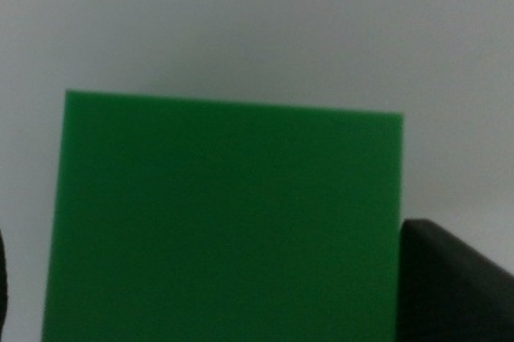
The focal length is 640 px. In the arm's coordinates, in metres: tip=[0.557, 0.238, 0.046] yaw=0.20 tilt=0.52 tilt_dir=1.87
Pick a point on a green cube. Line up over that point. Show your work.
Green cube: at (229, 222)
Spot straight below the gripper: (199, 263)
Error right in the picture ≈ 0.005 m
Error up in the picture ≈ 0.008 m
Picture right, in the arm's axes = (cos(yaw), sin(yaw)) = (cos(0.20), sin(0.20)) = (0.980, 0.199)
Picture up, in the arm's axes = (-sin(yaw), cos(yaw)) = (-0.199, 0.980)
Move = error right × picture right + error up × picture up = 0.005 × (0.980, 0.199) + 0.008 × (-0.199, 0.980) = (0.003, 0.009) m
Goal = tip + move = (0.557, 0.238) + (0.003, 0.009) = (0.560, 0.247) m
Distance to move = √(0.003² + 0.009²) = 0.009 m
Lined up already (within 0.02 m)? 0.009 < 0.02, so yes
